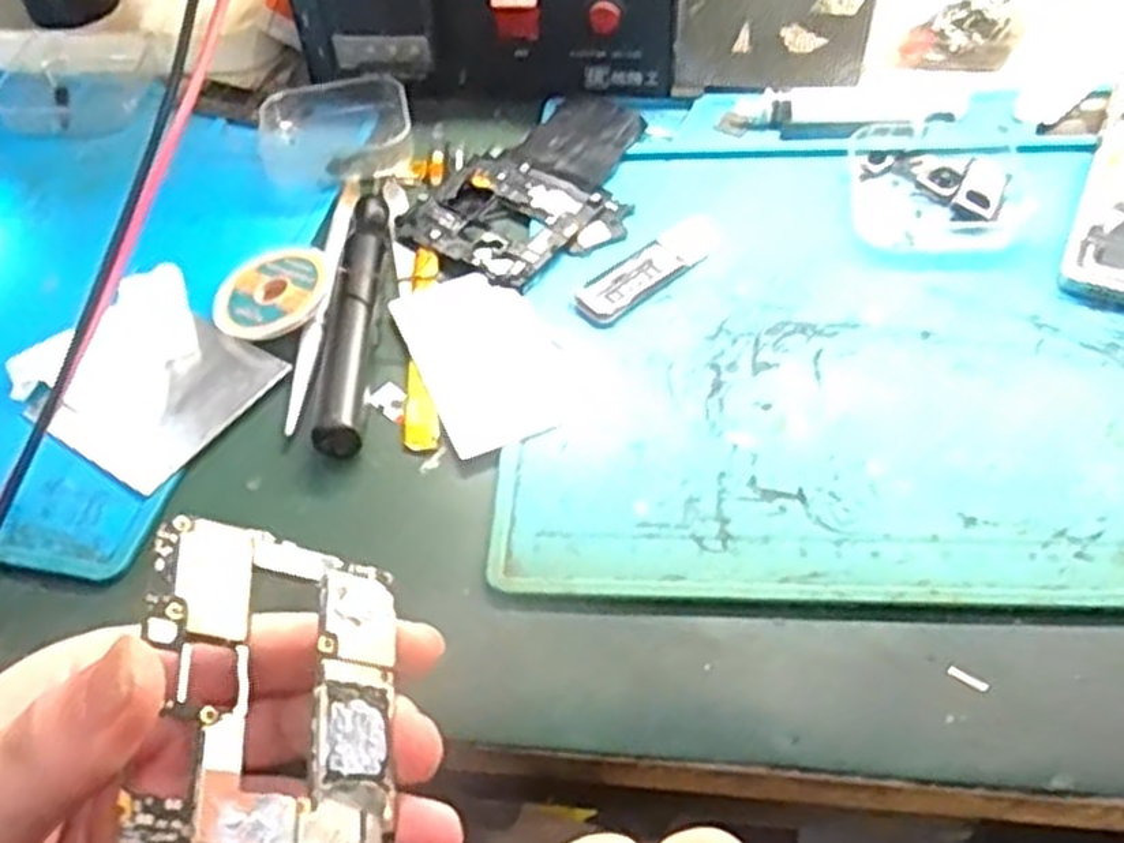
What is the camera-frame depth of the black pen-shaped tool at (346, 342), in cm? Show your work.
Edges: (370, 193), (333, 458)
Actual size across the view ≈ 9.8 cm
Size in the image = sqrt((370 - 333)^2 + (458 - 193)^2) = 268 px
Focal length ≈ 1030 px
Depth = focal length * actual size / size in the image = 1030 * 9.8 / 268 = 37.7 cm
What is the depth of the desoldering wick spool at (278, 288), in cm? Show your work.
Edges: (213, 321), (329, 268)
Actual size across the view ≈ 4.8 cm
Size in the image = sqrt((329 - 213)^2 + (321 - 268)^2) = 128 px
Depth = focal length * actual size / size in the image = 1030 * 4.8 / 128 = 38.6 cm
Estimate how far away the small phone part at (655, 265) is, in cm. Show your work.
Edges: (583, 316), (712, 224)
Actual size across the view ≈ 6.0 cm
Size in the image = sqrt((712 - 583)^2 + (316 - 224)^2) = 158 px
Depth = focal length * actual size / size in the image = 1030 * 6.0 / 158 = 39.1 cm
